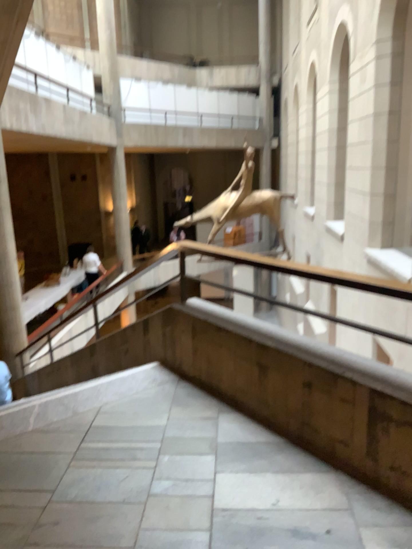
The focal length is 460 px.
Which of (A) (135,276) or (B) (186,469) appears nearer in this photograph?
(B) (186,469)

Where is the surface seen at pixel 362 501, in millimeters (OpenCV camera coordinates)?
(671, 995, 1963)

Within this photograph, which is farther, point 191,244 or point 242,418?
point 191,244

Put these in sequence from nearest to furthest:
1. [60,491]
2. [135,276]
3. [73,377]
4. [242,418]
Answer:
[60,491] < [242,418] < [73,377] < [135,276]

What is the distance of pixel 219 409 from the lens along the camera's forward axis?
9.05ft

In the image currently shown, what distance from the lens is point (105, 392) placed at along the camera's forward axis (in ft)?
9.81

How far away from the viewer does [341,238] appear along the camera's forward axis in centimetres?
224

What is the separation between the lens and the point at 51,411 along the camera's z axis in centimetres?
279

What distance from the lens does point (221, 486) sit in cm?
210

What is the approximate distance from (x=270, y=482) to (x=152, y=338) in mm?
1868

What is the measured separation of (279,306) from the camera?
105 inches

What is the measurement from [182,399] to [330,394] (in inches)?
39.1

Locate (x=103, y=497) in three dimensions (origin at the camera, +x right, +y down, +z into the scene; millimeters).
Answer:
(-457, 1026, 2062)

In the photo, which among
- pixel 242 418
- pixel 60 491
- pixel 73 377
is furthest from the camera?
pixel 73 377

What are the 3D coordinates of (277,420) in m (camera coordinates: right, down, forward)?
(0.40, 0.85, 2.59)

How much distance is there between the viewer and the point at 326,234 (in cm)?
234

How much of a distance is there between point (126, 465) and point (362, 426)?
115 cm

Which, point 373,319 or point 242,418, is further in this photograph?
point 242,418

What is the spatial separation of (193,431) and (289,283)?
97cm

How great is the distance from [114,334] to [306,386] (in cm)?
242

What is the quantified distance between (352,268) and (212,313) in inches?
44.1

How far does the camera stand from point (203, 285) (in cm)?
325

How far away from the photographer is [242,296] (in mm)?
2955
